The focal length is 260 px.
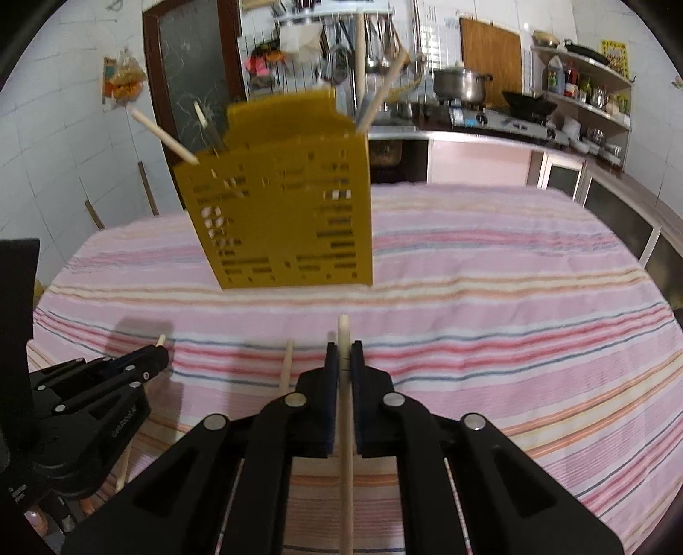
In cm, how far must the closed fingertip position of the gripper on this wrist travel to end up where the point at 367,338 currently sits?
6.0

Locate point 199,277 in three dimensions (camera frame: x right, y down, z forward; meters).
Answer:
(-0.156, -0.003, 0.258)

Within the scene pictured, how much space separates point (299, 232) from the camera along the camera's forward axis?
7.99 inches

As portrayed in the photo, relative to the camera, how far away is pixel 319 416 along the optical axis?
76mm

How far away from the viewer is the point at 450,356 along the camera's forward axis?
0.166 metres

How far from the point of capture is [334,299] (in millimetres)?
221

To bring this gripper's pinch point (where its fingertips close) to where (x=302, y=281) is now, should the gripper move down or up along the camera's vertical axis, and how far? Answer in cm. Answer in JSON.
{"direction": "up", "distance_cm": 3.6}

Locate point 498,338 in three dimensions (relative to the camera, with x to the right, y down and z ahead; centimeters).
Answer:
(11.7, 4.4, 17.0)

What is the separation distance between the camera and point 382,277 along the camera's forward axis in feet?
0.776

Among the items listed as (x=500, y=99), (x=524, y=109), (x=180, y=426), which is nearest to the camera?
(x=180, y=426)

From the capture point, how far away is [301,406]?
7.7cm

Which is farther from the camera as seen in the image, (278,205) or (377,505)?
(278,205)

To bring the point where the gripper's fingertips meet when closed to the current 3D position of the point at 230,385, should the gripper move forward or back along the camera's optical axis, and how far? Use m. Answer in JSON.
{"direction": "forward", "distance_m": 0.034}

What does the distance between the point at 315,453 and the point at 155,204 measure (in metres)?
2.047

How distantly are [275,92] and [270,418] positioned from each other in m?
1.512

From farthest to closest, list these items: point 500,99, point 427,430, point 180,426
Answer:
point 500,99 > point 180,426 > point 427,430

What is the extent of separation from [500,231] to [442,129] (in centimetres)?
80.6

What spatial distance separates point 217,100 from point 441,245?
5.102 ft

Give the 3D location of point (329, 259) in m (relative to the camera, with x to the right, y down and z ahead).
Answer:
(-0.011, -0.017, 0.219)

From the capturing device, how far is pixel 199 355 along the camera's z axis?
7.21 inches

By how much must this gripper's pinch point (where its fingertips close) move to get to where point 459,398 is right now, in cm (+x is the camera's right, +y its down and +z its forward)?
(7.3, 3.8, 1.3)

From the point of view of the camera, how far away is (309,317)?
0.678ft

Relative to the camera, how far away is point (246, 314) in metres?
0.215

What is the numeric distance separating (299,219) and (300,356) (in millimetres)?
101

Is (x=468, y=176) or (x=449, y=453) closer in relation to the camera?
(x=449, y=453)

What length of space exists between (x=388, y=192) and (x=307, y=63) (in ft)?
3.906

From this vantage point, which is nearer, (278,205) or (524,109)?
(278,205)
